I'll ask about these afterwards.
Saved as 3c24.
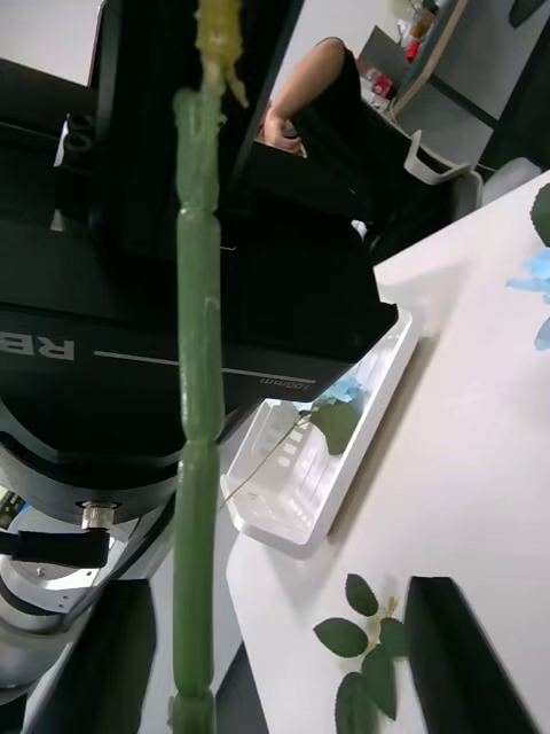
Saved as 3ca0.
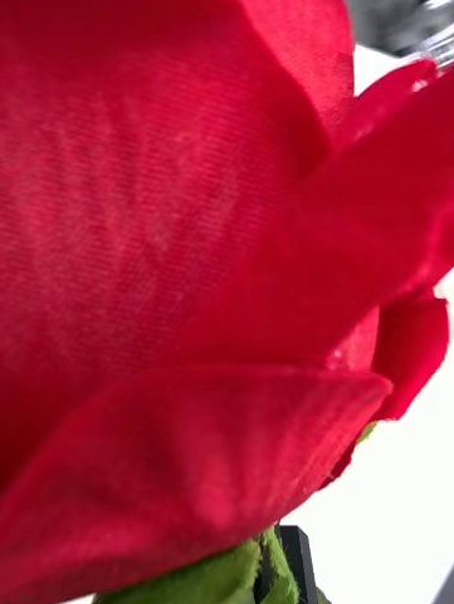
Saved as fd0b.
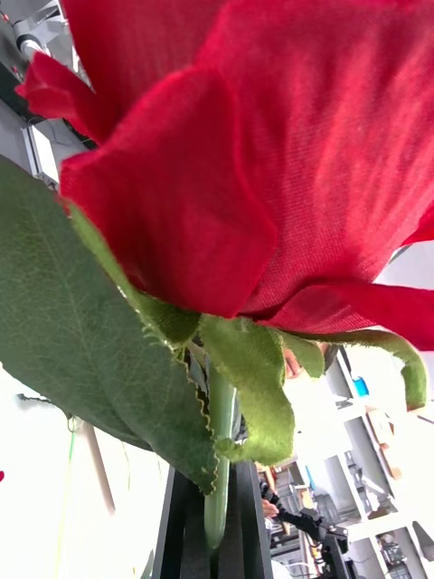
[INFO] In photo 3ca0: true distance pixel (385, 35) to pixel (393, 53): 9.4cm
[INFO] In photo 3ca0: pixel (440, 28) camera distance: 205.3cm
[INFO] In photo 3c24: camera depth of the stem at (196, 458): 7.1cm
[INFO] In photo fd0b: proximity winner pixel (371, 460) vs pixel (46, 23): pixel (46, 23)
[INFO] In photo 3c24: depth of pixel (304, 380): 10.0cm
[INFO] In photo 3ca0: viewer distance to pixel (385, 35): 218.0cm
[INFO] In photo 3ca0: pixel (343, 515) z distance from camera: 48.8cm
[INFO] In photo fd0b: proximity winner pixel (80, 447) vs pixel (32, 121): pixel (80, 447)
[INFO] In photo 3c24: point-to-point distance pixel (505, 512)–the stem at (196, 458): 35.7cm
